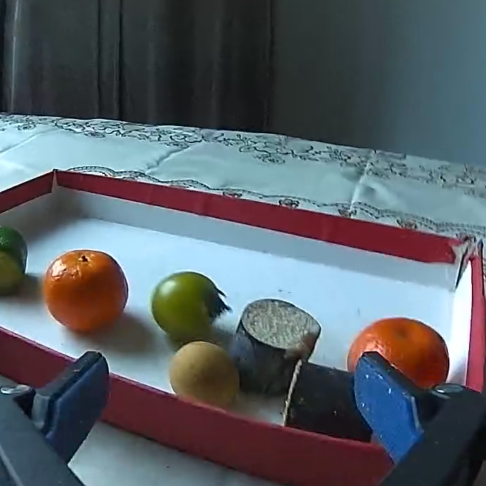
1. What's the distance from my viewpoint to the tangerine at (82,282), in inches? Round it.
The tangerine at (82,282) sits about 10 in away.
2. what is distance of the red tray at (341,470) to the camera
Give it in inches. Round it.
About 6 in.
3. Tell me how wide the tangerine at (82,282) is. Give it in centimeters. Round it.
Around 4 cm, I'd say.
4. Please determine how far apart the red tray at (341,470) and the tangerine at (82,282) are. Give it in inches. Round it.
Best guess: 6 in.
